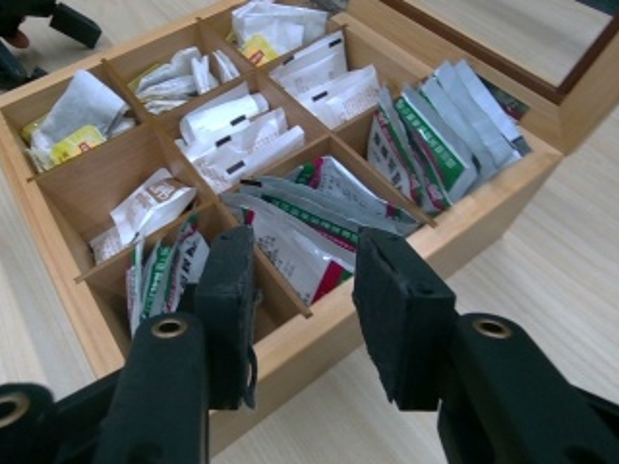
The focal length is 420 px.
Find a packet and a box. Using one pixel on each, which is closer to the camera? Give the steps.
Packet: pixel (159, 200), depth ≈ 22.1 cm
Box: pixel (397, 41), depth ≈ 25.5 cm
Comparison: 22.1 < 25.5
Answer: packet
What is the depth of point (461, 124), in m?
0.198
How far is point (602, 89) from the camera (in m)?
0.185
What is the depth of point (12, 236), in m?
0.285
